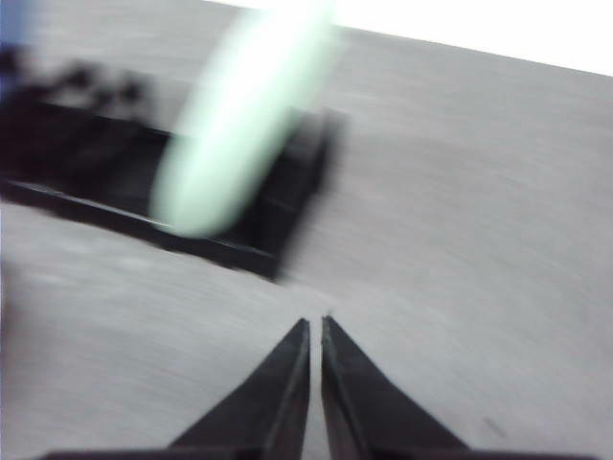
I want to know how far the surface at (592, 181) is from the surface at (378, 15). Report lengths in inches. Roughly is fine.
~14 inches.
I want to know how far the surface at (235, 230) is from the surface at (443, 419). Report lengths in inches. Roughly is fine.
~7 inches.
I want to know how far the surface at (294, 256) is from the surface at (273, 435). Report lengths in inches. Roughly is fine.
~10 inches.
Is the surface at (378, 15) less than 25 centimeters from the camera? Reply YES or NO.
NO.
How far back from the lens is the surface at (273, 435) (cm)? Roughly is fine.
~7 centimeters.
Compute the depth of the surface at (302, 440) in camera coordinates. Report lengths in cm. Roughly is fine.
~10 centimeters.
